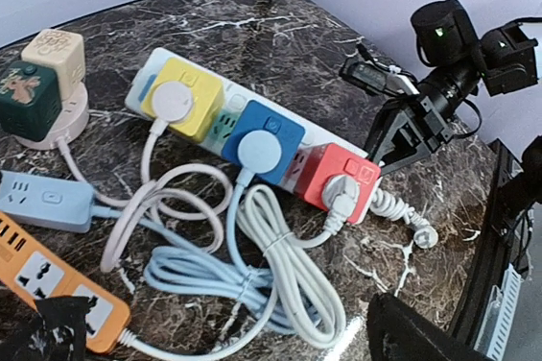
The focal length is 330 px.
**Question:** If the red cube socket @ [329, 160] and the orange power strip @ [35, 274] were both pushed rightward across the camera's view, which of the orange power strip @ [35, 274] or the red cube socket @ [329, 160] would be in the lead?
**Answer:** The red cube socket

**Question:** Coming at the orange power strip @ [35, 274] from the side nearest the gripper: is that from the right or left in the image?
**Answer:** Right

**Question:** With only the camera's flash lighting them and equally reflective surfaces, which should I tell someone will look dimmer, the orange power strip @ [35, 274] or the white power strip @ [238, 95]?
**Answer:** The white power strip

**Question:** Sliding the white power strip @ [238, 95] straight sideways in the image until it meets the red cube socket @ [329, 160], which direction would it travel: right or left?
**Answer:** Right

